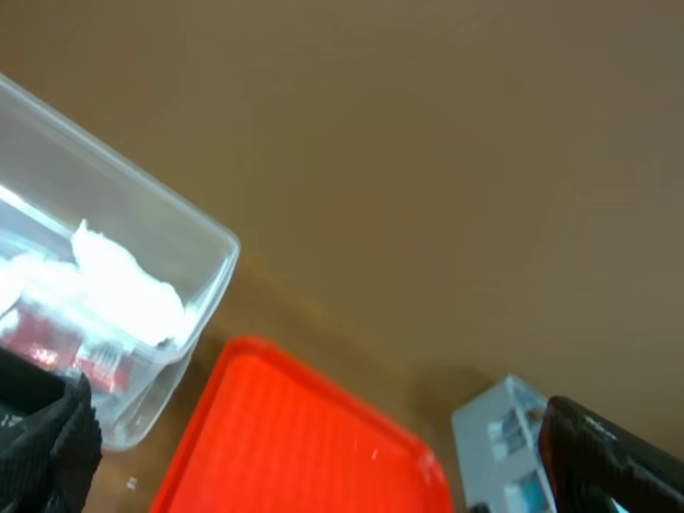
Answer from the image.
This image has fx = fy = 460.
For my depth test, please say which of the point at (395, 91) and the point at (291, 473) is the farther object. the point at (395, 91)
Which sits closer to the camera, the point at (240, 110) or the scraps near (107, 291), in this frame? the scraps near (107, 291)
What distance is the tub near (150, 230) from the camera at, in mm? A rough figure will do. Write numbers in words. four hundred thirty-two millimetres
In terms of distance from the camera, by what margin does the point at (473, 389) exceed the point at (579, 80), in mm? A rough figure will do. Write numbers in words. one hundred ninety-two millimetres
